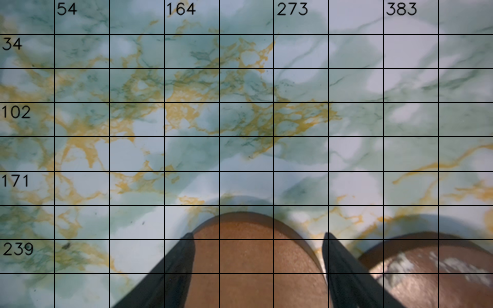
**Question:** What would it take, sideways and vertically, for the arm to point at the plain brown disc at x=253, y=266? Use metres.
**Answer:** 0.001 meters left / 0.027 meters down

